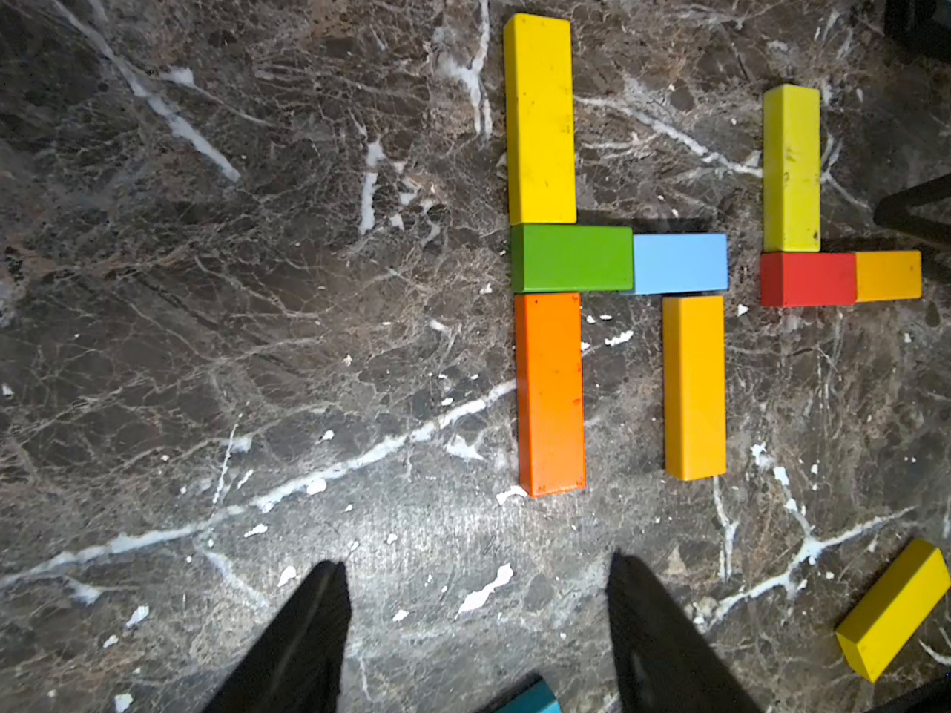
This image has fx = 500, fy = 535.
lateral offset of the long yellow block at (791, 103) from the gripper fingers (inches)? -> right by 7.2 in
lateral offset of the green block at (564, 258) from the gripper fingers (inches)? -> right by 1.7 in
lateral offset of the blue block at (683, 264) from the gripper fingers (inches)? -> right by 4.4 in
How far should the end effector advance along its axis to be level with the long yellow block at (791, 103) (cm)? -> 23.9 cm
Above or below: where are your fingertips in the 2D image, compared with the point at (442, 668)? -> above
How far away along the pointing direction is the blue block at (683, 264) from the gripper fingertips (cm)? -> 17.7 cm
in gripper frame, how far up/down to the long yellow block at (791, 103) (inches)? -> up by 2.0 in
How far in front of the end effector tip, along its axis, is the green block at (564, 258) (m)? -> 0.157 m
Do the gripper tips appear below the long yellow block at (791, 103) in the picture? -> yes
